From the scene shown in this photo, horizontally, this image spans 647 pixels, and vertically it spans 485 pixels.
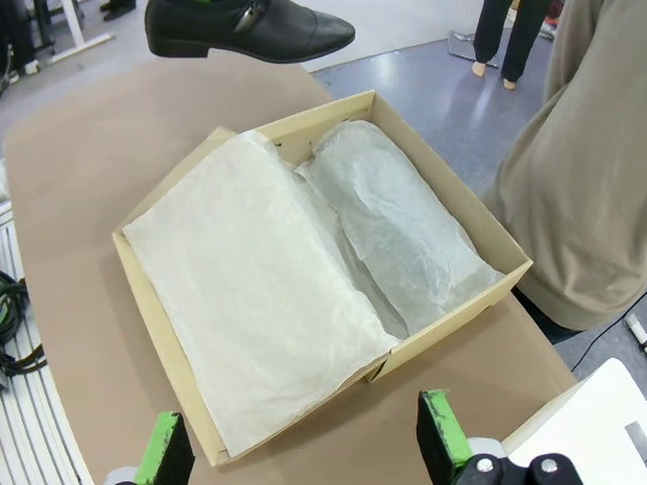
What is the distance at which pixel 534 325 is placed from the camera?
1.752 feet

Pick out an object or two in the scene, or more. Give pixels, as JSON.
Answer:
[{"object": "box", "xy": [485, 293]}, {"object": "shoe", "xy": [244, 21]}]

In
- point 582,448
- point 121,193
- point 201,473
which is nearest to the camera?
point 582,448

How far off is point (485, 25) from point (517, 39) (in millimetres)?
171

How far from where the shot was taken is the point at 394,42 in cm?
220.5

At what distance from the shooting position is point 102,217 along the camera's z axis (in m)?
0.625

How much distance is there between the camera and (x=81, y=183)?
2.193ft

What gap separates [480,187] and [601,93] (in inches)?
52.09

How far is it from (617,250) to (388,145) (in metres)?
0.327

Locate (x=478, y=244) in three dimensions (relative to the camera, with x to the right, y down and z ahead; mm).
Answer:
(200, 1, 544)

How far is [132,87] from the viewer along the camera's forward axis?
2.601ft

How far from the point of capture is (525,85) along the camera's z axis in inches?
78.01

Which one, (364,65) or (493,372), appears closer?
(493,372)

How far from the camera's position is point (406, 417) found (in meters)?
0.450

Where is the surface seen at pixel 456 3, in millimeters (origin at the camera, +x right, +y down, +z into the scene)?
(864, -1536, 2440)

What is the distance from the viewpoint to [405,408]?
17.92 inches

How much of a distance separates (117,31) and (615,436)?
9.787ft

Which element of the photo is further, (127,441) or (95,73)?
(95,73)
